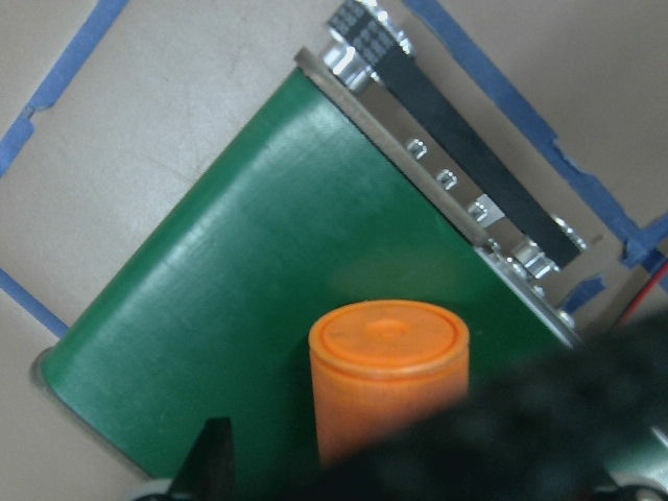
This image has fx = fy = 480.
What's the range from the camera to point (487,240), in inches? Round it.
6 in

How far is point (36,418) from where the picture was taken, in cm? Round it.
27 cm

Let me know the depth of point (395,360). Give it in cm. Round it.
13 cm

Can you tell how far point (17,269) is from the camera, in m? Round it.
0.25 m

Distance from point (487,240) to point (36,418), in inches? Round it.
11 in

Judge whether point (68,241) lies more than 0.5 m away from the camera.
nope

